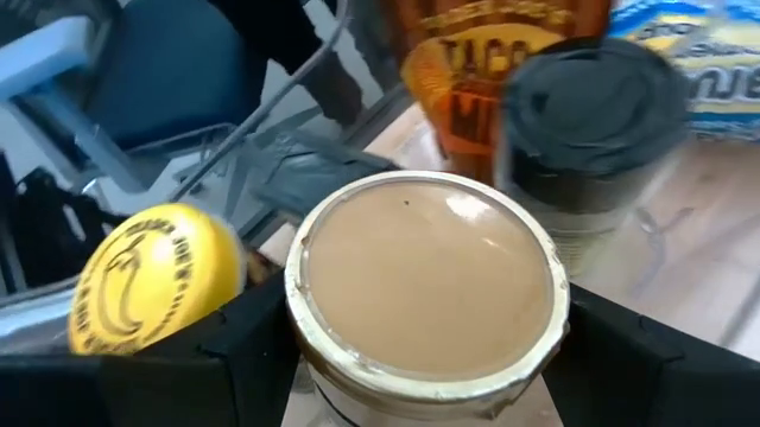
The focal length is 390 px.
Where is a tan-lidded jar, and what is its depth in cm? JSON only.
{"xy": [424, 288], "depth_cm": 8.0}
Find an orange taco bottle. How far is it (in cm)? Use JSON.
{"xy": [476, 53], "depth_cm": 14.1}
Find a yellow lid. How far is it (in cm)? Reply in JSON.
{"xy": [154, 294], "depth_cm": 9.8}
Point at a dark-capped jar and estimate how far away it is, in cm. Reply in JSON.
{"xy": [595, 113], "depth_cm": 9.4}
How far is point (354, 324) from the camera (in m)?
0.073
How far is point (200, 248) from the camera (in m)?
0.101
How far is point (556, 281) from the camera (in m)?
0.079
